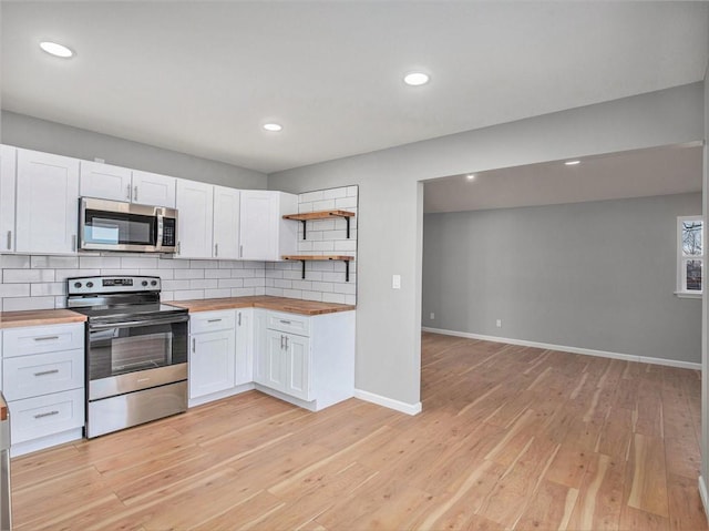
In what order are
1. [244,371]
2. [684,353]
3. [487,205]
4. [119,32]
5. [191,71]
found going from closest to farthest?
[119,32]
[191,71]
[244,371]
[684,353]
[487,205]

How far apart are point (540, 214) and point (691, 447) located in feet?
14.1

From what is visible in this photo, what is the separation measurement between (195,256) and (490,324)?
537 centimetres

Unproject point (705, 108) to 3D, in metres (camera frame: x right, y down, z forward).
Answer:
(2.02, -0.91, 2.23)

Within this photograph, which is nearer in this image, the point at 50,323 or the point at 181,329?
the point at 50,323

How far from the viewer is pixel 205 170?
4363 millimetres

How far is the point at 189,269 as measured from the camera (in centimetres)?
415

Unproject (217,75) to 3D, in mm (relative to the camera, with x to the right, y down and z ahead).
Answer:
(-842, -1166, 2383)

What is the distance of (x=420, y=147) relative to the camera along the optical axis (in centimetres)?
356

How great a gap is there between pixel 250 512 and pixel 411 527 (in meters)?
0.87

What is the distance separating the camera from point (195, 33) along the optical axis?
6.35ft

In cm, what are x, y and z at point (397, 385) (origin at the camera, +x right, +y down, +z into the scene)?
(40, 113, 366)

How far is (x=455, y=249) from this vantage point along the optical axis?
24.8 feet

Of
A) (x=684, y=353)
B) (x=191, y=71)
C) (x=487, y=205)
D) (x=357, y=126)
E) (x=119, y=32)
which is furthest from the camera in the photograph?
(x=487, y=205)

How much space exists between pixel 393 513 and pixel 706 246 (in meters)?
2.33

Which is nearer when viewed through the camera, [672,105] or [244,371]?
[672,105]

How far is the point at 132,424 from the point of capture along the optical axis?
3107mm

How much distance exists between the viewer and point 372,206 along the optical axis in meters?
3.89

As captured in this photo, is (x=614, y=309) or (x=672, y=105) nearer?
(x=672, y=105)

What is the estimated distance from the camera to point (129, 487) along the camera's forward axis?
2.32m

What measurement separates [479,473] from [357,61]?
2678 mm

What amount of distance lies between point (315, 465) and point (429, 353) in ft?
12.3

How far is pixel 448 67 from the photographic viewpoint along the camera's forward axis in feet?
7.29
